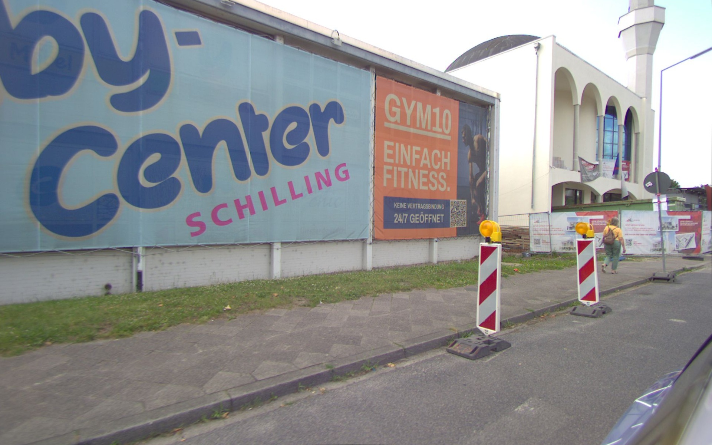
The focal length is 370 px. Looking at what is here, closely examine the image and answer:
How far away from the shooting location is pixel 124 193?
889 centimetres

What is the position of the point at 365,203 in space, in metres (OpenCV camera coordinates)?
(0.52, -0.54, 13.46)

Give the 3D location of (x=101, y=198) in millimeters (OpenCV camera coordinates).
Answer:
(-5842, -432, 8623)

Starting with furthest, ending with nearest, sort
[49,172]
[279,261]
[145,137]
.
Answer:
[279,261], [145,137], [49,172]

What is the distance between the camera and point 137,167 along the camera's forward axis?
898cm

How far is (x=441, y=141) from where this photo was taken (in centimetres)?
1592

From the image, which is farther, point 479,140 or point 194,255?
point 479,140

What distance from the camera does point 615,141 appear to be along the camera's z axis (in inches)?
1247

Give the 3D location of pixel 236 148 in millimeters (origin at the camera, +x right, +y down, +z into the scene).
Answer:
(-3298, -1926, 10525)

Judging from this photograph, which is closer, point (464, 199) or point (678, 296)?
point (678, 296)

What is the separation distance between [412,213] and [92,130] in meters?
10.8

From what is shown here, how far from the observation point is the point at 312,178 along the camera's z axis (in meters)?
12.1

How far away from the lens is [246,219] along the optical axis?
1077 centimetres

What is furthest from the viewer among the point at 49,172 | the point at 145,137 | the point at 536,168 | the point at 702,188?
the point at 702,188

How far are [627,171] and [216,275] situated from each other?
3583cm

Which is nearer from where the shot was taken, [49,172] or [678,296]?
[678,296]

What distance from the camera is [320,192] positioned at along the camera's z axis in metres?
12.3

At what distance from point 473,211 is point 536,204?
703cm

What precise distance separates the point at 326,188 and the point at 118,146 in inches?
236

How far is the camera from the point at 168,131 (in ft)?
31.0

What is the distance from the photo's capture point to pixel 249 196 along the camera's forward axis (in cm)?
1079

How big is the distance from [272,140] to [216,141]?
5.46 feet

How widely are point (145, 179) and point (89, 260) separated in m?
2.24
